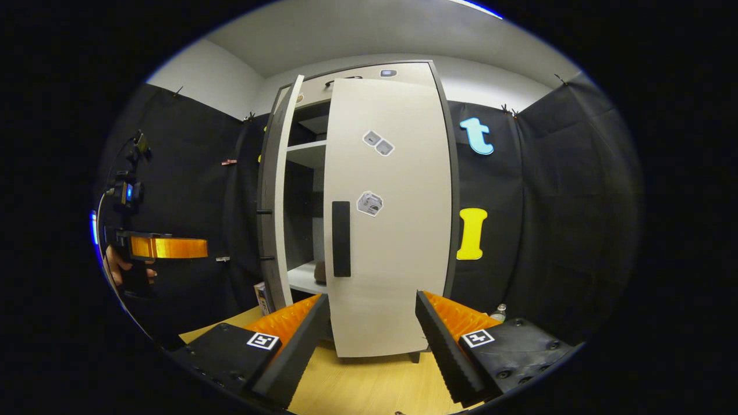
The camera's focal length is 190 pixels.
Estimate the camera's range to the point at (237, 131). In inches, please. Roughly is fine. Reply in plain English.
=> The distance between the lens and the point at (237, 131) is 42 inches.
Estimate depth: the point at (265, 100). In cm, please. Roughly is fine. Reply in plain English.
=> From where the picture was taken, the point at (265, 100) is about 118 centimeters away.
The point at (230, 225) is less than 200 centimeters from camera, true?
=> Yes
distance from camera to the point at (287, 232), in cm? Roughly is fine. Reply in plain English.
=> Along the camera's viewing axis, the point at (287, 232) is 61 centimeters out.
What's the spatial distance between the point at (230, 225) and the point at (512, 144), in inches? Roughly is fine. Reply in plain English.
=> In the real scene, the point at (230, 225) and the point at (512, 144) are separated by 76 inches, point to point.
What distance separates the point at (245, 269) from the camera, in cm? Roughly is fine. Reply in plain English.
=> Looking through the camera, the point at (245, 269) is about 104 centimeters away.
